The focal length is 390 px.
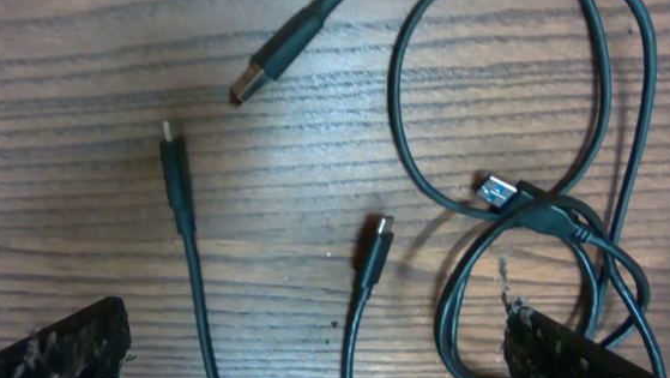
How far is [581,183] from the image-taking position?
0.18 metres

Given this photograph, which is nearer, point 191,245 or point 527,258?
point 191,245

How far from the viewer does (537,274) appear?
0.601ft

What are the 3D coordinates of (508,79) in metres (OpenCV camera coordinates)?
(0.073, -0.046, 0.164)

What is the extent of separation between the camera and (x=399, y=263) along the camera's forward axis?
0.545 feet

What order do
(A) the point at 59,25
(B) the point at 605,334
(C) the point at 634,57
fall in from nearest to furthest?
(A) the point at 59,25
(C) the point at 634,57
(B) the point at 605,334

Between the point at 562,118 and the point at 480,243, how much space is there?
0.07 meters

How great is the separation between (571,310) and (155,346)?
0.620 ft

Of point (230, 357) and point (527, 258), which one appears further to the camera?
point (527, 258)

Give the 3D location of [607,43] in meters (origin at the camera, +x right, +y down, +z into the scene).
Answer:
(0.119, -0.064, 0.172)

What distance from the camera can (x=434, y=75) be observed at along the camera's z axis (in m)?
0.16

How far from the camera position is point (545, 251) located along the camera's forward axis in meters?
0.18

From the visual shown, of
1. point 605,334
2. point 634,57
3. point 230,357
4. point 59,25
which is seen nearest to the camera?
point 59,25

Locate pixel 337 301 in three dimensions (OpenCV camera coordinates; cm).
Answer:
(0.1, 4.7, 16.2)

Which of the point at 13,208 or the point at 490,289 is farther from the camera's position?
the point at 490,289

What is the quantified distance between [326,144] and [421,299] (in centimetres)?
8.0

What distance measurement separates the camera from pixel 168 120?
13.6cm

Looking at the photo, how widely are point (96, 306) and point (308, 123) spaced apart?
9.2cm

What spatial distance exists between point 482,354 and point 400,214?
81mm

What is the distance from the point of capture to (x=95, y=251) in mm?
138

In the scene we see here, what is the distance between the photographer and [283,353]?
0.527 ft

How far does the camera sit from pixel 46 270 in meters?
0.14

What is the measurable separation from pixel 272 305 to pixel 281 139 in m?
0.07
